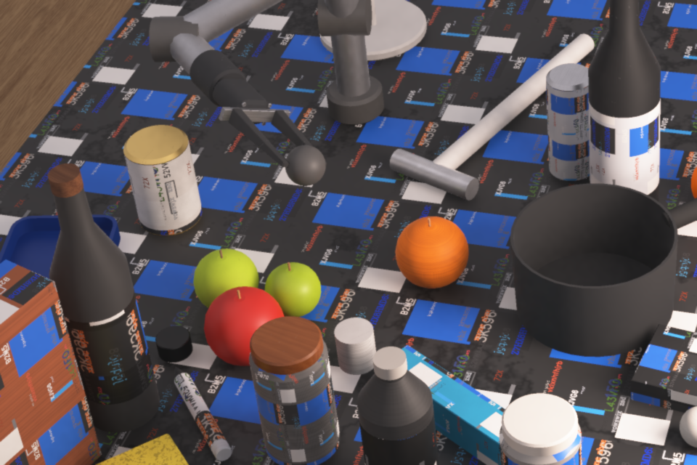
- Between the bottle at pixel (396,414) and the pot at pixel (596,254), what's closest to the camera? Answer in a sentence.
- The bottle is in front.
- Estimate the distance from the camera to the marker at pixel (202,415). Tell me briefly.
- Roughly 1.73 m.
- Check which of the cylinder at pixel (355,346) and the spot at pixel (239,153) is farther from the camera. Answer in a sentence.
- The spot at pixel (239,153) is further away.
- Am I right that the spot at pixel (584,302) is closer to the camera than the spot at pixel (176,227), or not?
- yes
- What's the distance to the spot at pixel (22,221) from the camera position? Answer in a sentence.
- The depth is 2.01 m.
- Compute the depth of the spot at pixel (347,351) in camera coordinates. Tell me briefly.
- Somewhere near 1.76 m.
